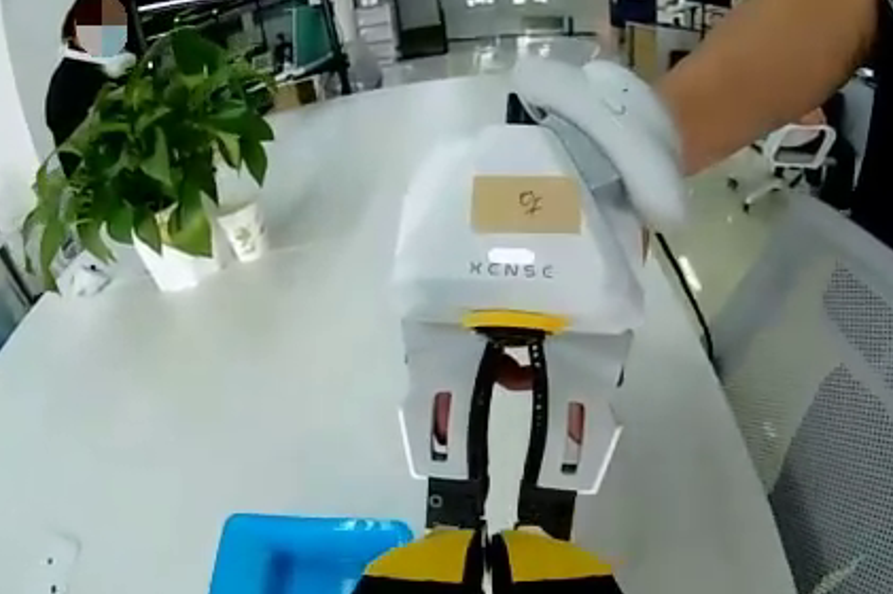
Estimate the actual length of the tan square sticker at (539, 204). I need it in centimeters.
2.5
What is the distance between the potted plant at (128, 179) and the tan square sticker at (539, 204), measured point to point, in centimeters?
54.1
the tan square sticker at (539, 204) or the potted plant at (128, 179) nearer to camera
tan square sticker
